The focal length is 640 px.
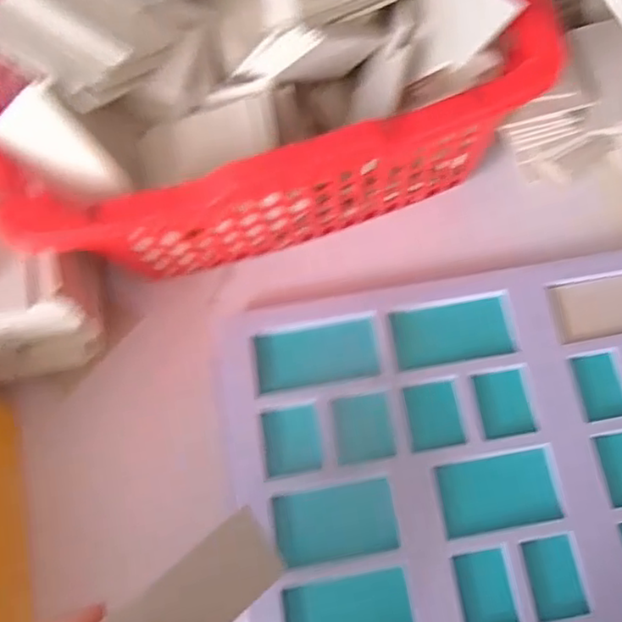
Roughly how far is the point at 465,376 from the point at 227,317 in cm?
20.7

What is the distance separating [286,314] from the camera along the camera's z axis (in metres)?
0.558

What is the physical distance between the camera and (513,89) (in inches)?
16.36

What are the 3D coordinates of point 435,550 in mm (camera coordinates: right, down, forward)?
(91, 173, 446)

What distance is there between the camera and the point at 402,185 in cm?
52.4

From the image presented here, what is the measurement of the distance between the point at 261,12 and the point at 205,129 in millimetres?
97

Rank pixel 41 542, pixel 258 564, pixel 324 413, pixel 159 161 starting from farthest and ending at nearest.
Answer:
1. pixel 41 542
2. pixel 324 413
3. pixel 159 161
4. pixel 258 564

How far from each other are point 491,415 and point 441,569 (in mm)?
121

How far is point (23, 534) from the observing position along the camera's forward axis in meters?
0.499

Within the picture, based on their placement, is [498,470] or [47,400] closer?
[498,470]

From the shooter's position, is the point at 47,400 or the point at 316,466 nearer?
the point at 316,466

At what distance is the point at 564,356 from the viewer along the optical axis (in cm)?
49.0

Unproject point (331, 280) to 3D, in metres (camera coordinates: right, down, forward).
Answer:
(0.023, -0.027, 0.606)

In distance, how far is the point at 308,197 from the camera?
480mm

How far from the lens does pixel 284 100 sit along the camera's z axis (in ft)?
1.496

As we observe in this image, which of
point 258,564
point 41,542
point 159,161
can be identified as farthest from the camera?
point 41,542

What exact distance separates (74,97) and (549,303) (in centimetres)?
37.3

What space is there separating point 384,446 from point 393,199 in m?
0.207

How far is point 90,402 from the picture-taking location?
0.623 metres

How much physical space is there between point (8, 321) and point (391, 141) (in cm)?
29.3

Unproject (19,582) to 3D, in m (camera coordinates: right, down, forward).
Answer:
(-0.203, 0.194, 0.476)

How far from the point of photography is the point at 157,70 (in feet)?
1.475

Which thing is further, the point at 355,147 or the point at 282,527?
the point at 282,527
